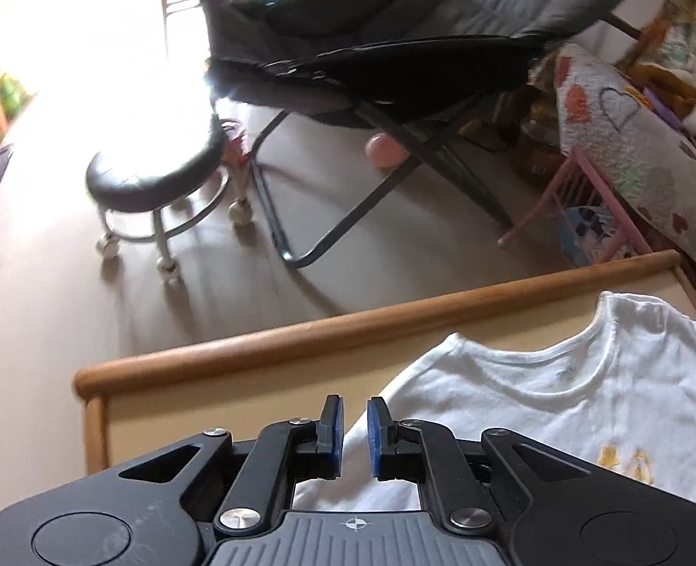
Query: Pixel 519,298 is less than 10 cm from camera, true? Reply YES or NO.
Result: NO
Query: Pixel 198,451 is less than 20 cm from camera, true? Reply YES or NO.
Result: YES
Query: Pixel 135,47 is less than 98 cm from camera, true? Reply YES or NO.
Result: NO
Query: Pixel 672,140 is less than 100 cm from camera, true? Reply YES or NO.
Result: YES
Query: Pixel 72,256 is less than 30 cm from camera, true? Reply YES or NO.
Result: NO
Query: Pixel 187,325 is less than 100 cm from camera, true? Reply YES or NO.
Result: YES
